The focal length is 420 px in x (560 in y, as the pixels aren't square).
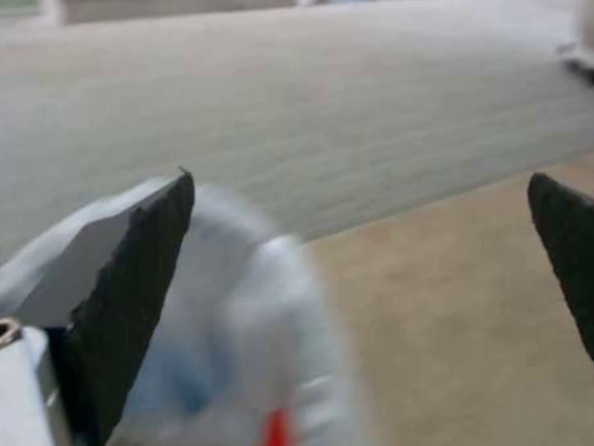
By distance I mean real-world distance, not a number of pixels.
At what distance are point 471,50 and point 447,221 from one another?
138.4 cm

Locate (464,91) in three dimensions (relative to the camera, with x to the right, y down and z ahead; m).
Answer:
(0.638, -0.374, 1.529)

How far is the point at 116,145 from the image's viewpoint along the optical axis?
1.197 m

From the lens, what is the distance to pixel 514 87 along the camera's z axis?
1.551 metres

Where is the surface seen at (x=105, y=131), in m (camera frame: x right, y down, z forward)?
(-0.560, -0.203, 1.265)

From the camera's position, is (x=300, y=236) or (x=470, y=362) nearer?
(x=470, y=362)

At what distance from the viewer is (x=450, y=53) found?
1.952 metres

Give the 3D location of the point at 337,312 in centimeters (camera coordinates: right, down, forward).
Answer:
(6.8, 11.0, 69.0)

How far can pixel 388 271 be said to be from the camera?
760 millimetres

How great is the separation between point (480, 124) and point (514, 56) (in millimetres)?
866

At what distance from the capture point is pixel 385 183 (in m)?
1.014

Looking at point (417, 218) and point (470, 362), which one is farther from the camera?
point (417, 218)

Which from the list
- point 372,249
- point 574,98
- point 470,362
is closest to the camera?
point 470,362

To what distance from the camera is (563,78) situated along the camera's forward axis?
162.6 cm

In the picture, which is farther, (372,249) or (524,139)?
(524,139)

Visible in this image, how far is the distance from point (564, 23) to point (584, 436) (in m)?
2.679

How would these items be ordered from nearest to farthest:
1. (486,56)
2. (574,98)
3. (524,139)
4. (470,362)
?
(470,362) → (524,139) → (574,98) → (486,56)

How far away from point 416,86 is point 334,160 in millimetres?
636

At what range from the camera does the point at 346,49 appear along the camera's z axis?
2.018 metres

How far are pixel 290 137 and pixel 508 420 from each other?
2.802 ft

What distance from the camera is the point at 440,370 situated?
593 millimetres

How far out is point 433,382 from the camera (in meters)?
0.580

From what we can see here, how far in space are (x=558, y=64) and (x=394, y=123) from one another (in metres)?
1.046
